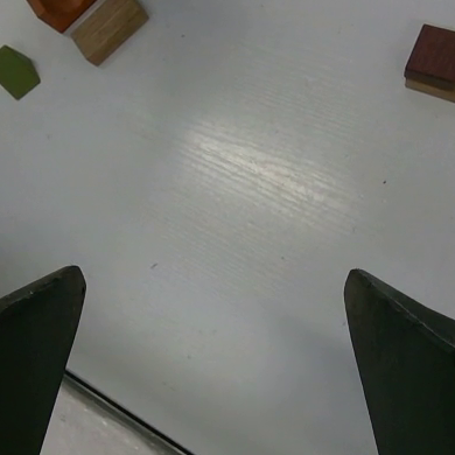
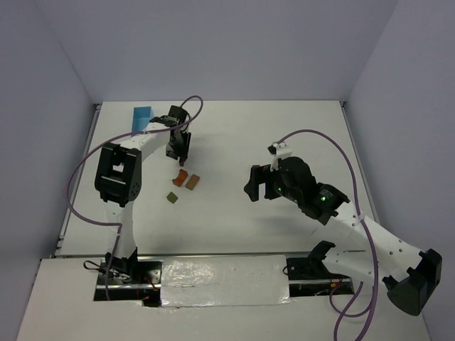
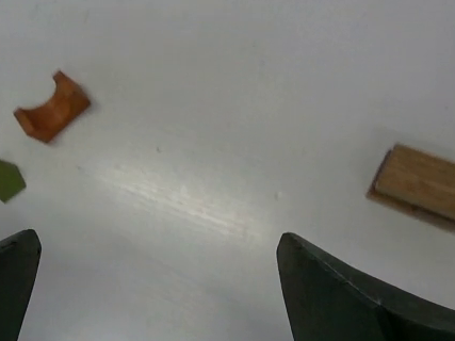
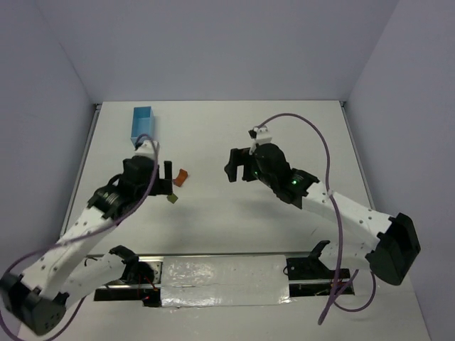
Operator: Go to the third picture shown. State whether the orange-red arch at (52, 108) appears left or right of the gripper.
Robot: left
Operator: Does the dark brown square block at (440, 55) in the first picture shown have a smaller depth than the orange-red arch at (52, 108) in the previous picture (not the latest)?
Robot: Yes
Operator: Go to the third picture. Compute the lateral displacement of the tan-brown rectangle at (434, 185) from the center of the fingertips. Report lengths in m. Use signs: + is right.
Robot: 0.165
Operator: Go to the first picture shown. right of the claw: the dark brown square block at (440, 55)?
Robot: Yes
